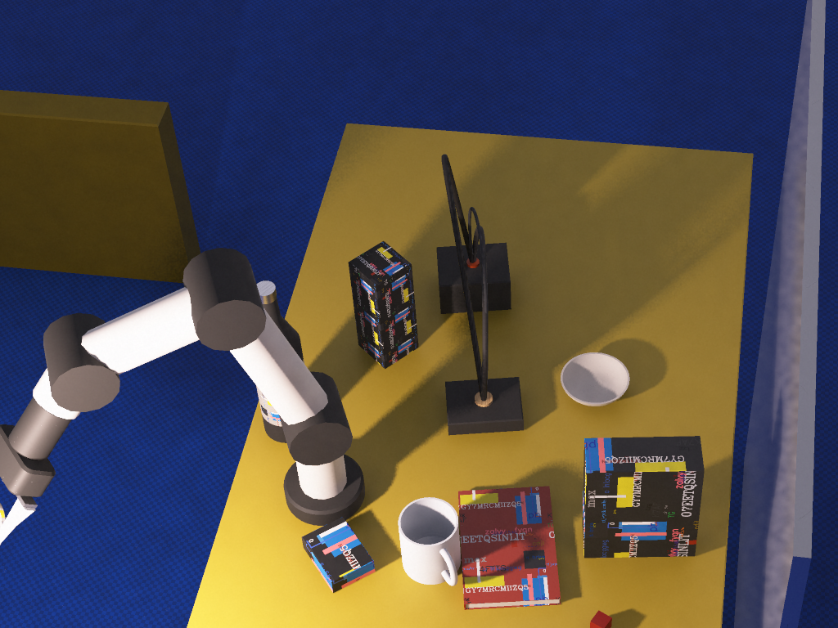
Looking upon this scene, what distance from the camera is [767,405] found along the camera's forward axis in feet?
9.140

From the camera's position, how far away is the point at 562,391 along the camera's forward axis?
259.6cm

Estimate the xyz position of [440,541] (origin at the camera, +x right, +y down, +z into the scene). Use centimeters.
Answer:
(3.1, 32.8, 241.1)

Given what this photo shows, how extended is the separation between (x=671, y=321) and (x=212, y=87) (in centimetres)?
218.9

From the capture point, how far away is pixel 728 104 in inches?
172.37

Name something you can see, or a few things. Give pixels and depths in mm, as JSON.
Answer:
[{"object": "bowl", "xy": [595, 379], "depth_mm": 2604}]

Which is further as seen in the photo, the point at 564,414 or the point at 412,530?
the point at 564,414

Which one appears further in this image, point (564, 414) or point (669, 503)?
point (564, 414)

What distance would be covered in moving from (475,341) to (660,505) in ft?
1.359

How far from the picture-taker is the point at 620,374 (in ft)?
8.513

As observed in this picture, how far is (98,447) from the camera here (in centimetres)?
370.5

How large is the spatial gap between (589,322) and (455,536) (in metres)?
0.524

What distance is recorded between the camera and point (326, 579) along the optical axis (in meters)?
2.364

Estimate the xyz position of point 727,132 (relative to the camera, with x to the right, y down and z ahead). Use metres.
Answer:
(0.793, -0.465, 4.302)

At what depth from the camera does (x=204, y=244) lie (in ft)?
13.543

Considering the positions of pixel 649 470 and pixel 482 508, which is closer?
pixel 649 470

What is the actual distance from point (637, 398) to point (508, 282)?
0.280 meters

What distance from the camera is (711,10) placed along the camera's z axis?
4.655m
